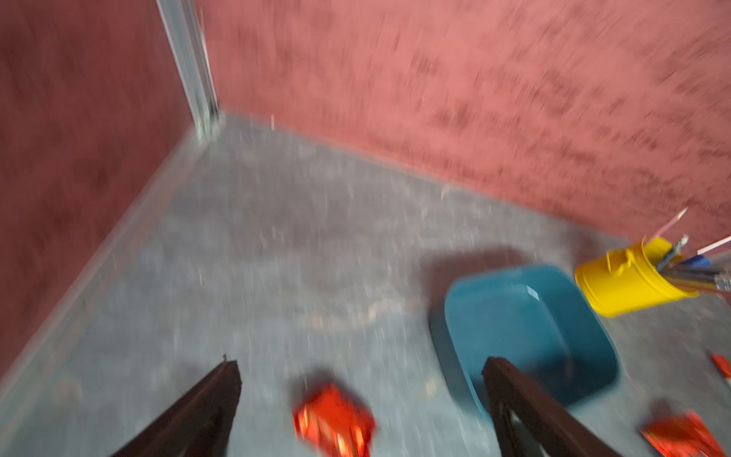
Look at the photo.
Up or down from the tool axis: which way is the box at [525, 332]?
Down.
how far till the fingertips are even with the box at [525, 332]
Approximately 8.7 in.
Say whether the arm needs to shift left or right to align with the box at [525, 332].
Right!
